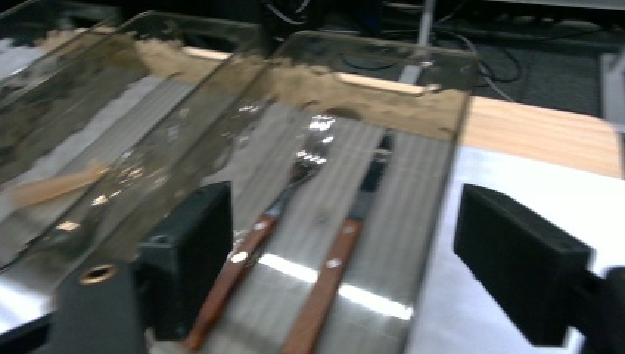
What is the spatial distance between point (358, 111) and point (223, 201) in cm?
24.1

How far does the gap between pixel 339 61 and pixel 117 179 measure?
200mm

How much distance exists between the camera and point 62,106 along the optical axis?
0.311 m

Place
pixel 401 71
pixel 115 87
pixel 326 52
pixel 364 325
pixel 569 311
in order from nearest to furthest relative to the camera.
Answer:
1. pixel 569 311
2. pixel 364 325
3. pixel 401 71
4. pixel 326 52
5. pixel 115 87

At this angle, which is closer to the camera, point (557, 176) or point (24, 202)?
point (557, 176)

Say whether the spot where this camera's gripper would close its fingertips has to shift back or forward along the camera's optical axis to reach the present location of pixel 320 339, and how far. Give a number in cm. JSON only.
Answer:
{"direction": "forward", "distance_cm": 8.2}

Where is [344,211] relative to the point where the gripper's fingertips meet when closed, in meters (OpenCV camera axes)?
(0.016, 0.017, 0.135)

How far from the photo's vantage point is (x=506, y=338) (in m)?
0.183

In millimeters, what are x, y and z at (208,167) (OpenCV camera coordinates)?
(-72, -8, 225)

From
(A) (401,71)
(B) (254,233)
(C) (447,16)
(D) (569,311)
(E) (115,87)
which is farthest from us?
(C) (447,16)

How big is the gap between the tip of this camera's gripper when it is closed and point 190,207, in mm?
50

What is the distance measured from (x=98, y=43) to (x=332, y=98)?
0.257 m

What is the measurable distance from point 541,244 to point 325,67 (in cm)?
26.0

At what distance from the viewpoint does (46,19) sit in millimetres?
418

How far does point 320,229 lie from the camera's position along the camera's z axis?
0.788 feet

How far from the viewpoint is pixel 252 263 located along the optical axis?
228mm

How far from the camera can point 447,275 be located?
0.682 feet

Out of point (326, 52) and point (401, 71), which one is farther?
point (326, 52)

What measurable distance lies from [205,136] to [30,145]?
206 mm

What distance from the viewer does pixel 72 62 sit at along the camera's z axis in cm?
32.2

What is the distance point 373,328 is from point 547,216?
5.93 inches

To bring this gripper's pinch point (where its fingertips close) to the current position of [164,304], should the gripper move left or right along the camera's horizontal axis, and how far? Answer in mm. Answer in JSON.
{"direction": "left", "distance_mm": 40}

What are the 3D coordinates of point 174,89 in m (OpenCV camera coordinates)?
(-0.161, -0.105, 0.376)

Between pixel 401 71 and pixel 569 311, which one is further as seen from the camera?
pixel 401 71

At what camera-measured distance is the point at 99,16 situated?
0.377 meters

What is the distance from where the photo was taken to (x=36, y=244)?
16.8cm

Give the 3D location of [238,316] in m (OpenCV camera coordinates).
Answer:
(-0.048, 0.090, 0.207)
